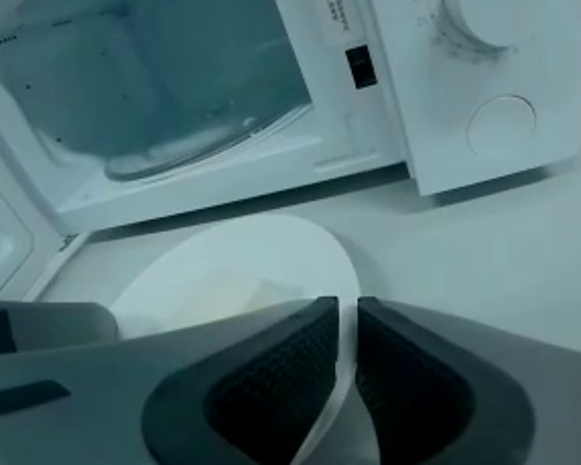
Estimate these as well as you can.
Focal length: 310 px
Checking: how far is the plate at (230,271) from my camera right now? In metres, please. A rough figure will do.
0.18

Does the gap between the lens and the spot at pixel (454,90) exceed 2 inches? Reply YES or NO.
YES

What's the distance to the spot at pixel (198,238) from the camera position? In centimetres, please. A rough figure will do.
19

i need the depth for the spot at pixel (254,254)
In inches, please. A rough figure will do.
7

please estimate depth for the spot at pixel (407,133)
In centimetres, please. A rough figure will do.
13

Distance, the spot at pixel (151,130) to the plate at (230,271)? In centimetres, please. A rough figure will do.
28

